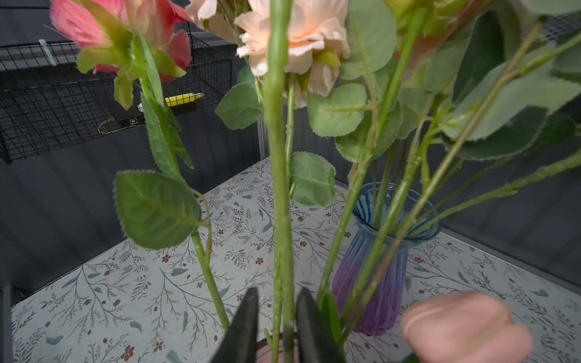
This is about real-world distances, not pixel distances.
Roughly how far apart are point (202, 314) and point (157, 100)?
0.375 metres

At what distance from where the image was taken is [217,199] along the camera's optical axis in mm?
615

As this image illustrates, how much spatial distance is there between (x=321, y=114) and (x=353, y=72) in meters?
0.028

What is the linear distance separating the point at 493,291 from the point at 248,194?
56.1 cm

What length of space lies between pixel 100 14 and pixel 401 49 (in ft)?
0.573

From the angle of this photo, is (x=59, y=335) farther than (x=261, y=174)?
No

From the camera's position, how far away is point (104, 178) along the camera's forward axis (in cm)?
47.4

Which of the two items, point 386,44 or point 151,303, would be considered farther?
point 151,303

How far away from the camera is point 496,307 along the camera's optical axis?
0.324ft

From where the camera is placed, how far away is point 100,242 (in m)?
0.514

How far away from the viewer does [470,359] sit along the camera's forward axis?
3.62 inches

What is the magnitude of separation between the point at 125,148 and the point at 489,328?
2.057 feet

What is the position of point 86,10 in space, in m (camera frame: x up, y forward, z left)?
(0.092, 0.114, 0.117)

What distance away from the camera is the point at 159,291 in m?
0.406

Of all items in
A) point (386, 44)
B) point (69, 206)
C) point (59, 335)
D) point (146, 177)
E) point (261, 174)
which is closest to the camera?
point (146, 177)

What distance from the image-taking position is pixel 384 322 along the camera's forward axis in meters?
0.344

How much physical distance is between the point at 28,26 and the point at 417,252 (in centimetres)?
80.7

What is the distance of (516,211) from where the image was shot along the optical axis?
1.511 ft

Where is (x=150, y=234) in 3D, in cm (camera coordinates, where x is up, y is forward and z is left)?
(-2.3, 9.5, 6.4)

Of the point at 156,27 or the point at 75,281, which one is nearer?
the point at 156,27

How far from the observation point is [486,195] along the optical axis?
18.8 centimetres

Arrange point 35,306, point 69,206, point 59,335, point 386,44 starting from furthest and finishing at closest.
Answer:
point 69,206, point 35,306, point 59,335, point 386,44

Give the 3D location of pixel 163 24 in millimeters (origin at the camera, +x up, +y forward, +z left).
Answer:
(97, 134, 84)
